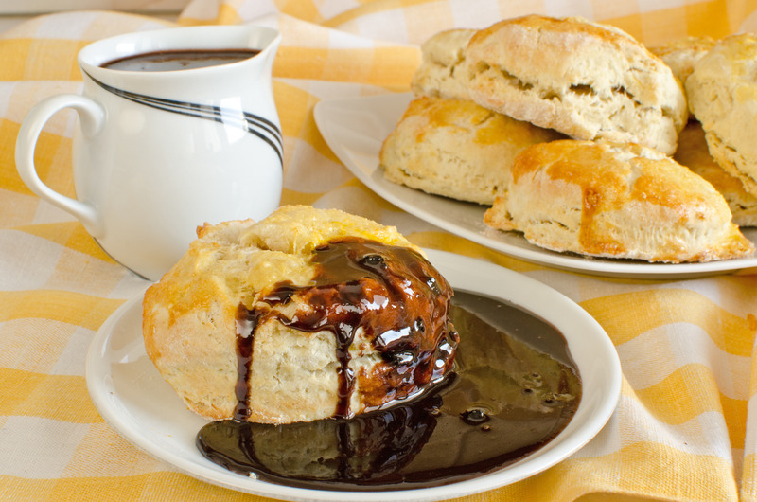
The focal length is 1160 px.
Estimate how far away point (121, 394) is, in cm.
33.9
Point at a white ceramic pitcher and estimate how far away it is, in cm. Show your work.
Position in the image: (166, 143)
Edges: (65, 209), (279, 41)
Span in pixels = √((279 - 65)² + (209 - 41)²) = 272 px
Physical span ≈ 9.8 cm
Distance from the camera = focal length × physical span / span in pixels = 1160 × 9.8 / 272 = 41.8 cm
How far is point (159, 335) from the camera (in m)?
0.336
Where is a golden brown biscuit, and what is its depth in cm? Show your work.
Position in the image: (299, 317)
Edges: (143, 326), (444, 312)
Span in pixels = √((444 - 143)² + (326 - 312)²) = 301 px
Physical span ≈ 8.7 cm
Distance from the camera = focal length × physical span / span in pixels = 1160 × 8.7 / 301 = 33.5 cm
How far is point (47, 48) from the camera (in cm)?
54.1
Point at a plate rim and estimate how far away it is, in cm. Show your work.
Position in the image: (445, 492)
Edges: (104, 420), (619, 382)
Span in pixels = √((619 - 104)² + (420 - 382)²) = 516 px
Physical span ≈ 14.5 cm
Distance from the camera = focal length × physical span / span in pixels = 1160 × 14.5 / 516 = 32.6 cm
